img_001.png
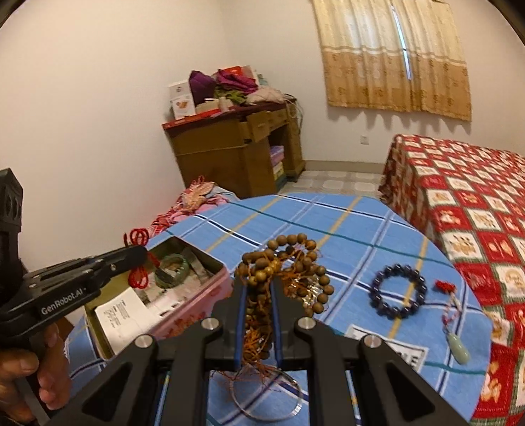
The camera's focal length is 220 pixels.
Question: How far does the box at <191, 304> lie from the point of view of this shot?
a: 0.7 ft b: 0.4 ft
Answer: a

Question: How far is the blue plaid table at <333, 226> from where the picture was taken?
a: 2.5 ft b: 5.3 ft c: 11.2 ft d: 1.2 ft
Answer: d

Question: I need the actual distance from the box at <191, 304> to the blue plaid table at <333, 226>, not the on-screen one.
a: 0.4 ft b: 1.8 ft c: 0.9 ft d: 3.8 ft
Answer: c

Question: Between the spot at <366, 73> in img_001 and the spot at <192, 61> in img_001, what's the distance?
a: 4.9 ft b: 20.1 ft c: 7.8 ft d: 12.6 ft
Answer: a

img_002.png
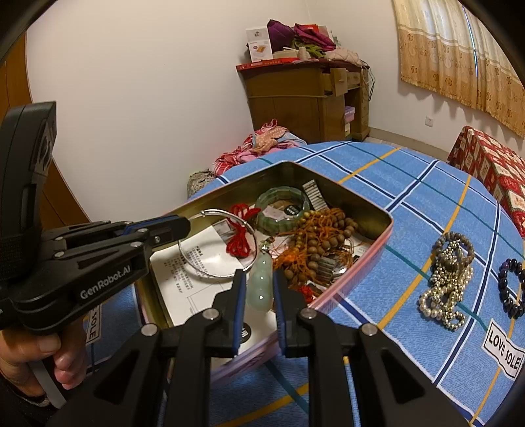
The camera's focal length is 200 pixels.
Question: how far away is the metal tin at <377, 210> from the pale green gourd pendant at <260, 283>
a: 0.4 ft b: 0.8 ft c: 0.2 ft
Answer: a

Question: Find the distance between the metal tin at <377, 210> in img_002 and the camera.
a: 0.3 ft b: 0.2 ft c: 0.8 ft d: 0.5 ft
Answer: d

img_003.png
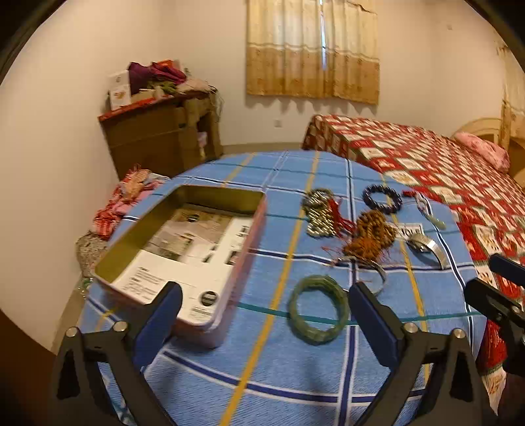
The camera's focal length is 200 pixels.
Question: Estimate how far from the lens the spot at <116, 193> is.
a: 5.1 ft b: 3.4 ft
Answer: b

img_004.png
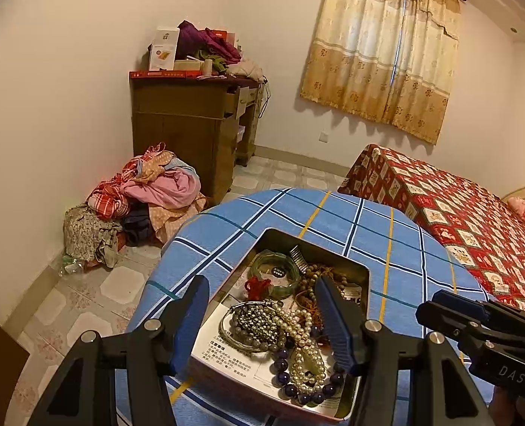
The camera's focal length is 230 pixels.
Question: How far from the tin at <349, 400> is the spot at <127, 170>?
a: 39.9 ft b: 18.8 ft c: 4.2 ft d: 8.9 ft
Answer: c

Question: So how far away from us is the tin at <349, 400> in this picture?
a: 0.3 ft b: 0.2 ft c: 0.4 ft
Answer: c

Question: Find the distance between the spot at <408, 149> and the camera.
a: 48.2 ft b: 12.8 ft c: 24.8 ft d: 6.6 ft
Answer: d

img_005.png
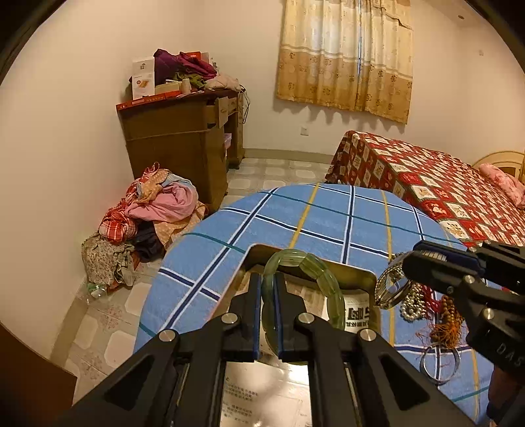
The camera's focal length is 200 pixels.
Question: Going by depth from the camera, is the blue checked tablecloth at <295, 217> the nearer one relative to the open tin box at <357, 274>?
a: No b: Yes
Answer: a

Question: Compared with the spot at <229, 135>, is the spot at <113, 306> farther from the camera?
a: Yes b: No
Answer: b

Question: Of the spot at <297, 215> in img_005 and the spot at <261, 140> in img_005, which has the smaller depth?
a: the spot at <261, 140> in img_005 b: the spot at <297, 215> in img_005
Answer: b

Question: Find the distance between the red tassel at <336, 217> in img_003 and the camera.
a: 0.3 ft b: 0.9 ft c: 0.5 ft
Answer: b

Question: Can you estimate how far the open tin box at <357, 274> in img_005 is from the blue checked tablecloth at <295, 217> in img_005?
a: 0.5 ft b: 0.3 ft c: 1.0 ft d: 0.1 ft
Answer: a

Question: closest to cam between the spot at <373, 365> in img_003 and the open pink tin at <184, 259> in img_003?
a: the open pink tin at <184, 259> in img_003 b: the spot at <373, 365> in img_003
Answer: b

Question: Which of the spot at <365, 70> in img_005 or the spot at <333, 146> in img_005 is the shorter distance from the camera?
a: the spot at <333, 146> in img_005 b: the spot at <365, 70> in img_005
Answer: b

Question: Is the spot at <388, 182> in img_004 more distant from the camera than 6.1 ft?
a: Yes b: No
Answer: b

